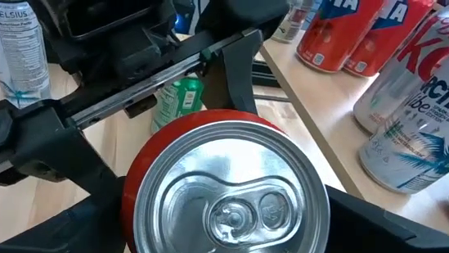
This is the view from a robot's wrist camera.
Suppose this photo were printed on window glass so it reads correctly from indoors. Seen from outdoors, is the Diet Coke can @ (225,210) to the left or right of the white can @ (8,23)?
left
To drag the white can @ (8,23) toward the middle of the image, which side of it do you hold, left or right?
right
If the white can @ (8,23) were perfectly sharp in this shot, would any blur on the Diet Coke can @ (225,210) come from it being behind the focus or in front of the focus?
in front of the focus
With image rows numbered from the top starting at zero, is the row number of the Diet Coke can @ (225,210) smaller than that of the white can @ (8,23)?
no
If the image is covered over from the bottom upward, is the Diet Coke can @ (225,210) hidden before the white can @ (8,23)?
yes
